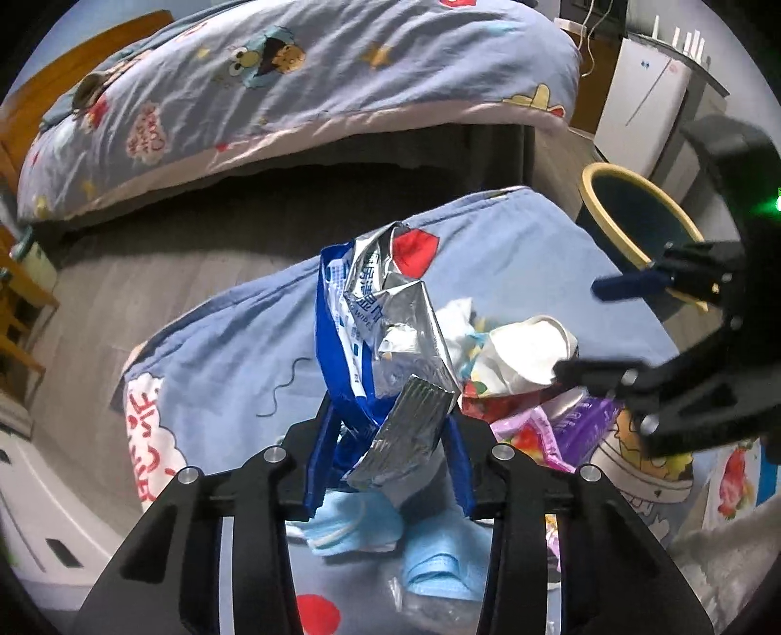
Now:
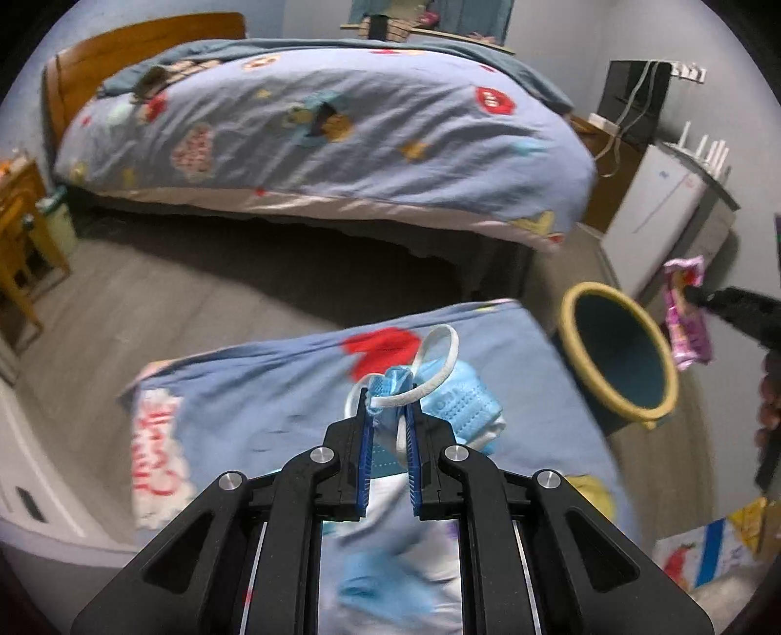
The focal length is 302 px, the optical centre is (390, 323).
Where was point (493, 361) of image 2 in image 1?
[522, 250]
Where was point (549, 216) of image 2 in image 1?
[543, 90]
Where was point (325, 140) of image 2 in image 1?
[279, 74]
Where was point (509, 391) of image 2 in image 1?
[552, 279]
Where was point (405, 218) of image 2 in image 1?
[385, 125]
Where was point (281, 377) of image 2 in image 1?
[273, 318]
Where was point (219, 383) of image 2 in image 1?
[200, 345]
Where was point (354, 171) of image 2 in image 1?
[317, 94]
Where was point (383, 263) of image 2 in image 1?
[372, 191]
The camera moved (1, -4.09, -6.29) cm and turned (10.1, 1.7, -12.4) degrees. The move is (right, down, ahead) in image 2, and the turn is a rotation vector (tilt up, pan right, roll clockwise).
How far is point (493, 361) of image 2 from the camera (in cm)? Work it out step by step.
Same point in image 1: (522, 250)
Lens distortion: too large to triangulate
Estimated depth: about 34.4 cm
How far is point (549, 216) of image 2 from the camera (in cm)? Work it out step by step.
Same point in image 1: (543, 90)
Lens distortion: too large to triangulate
Estimated depth: about 35.5 cm
